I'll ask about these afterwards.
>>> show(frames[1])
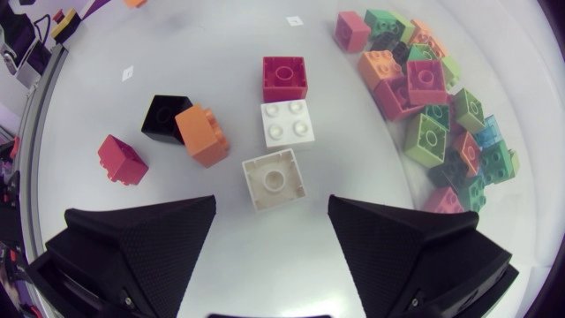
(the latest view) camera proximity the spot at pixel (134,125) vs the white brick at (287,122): the white brick at (287,122)
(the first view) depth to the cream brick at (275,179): 11.9 cm
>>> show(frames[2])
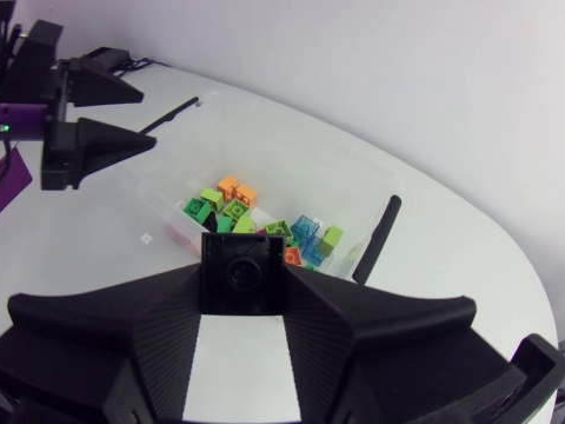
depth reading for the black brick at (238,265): 9.4 cm
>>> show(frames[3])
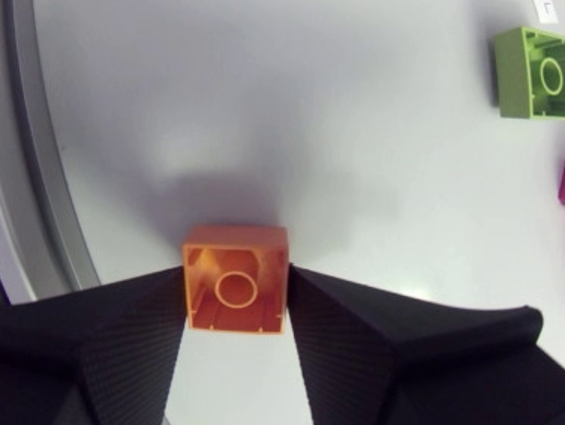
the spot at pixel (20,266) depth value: 8.2 cm
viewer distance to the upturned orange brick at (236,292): 9.7 cm
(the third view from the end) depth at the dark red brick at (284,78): 15.0 cm
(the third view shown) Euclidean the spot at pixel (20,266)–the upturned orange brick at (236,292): 6.9 cm
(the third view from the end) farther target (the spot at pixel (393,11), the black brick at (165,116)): the black brick at (165,116)
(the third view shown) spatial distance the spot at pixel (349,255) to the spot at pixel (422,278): 3.3 cm
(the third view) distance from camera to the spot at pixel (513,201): 12.0 cm
